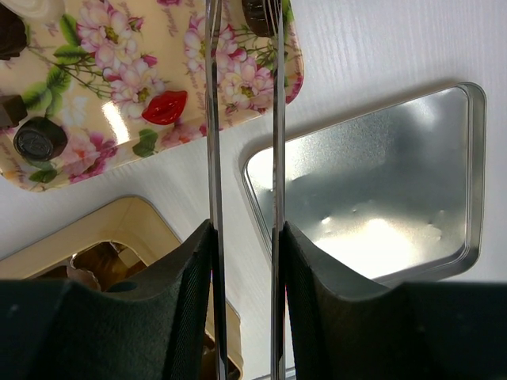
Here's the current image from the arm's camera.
- What's the grasp width for the red lips-shaped sweet at x=165, y=107? (in centimetres) Leave out the unit.
= 1.9
- Distance, the pink-floral tray at x=95, y=47 to the red lips-shaped sweet at x=165, y=107? (in centimetres) Leave out the unit.
= 5.3
